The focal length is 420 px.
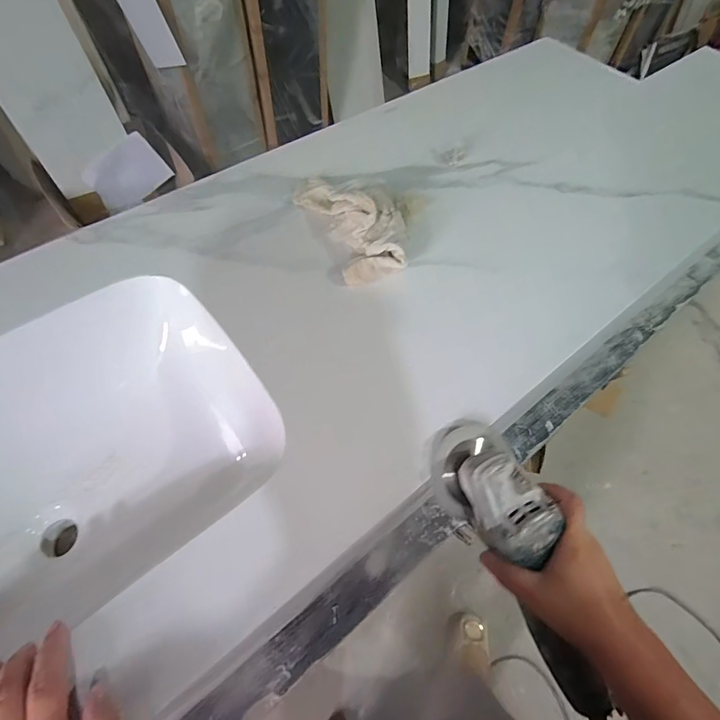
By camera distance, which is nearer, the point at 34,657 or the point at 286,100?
the point at 34,657

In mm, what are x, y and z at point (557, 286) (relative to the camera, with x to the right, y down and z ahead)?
(272, -101, 580)

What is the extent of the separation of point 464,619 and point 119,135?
1970 mm

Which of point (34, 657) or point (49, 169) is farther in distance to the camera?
point (49, 169)

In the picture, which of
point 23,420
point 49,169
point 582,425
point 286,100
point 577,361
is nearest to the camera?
point 23,420

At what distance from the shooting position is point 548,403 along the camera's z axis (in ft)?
2.314

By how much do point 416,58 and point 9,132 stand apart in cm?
182.3

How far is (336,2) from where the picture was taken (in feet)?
5.514

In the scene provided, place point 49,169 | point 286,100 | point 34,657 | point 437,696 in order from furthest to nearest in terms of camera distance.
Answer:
point 286,100 > point 49,169 > point 437,696 > point 34,657

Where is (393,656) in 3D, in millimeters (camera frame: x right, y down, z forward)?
(87, 768, 1090)

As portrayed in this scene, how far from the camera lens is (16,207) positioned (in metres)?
1.857

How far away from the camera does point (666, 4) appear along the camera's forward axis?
75.04 inches

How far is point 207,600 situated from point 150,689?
0.069 metres

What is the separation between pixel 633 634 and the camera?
33.0cm

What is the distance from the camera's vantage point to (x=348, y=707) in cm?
105.2

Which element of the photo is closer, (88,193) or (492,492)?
(492,492)

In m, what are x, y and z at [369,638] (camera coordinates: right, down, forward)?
(0.025, 0.740, 1.118)

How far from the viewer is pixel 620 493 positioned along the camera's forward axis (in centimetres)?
129.2

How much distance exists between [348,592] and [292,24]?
1854 mm

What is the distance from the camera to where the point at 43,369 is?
1.833 ft

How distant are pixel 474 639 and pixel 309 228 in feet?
3.542

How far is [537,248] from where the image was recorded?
587 mm

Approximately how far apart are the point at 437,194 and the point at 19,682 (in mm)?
671
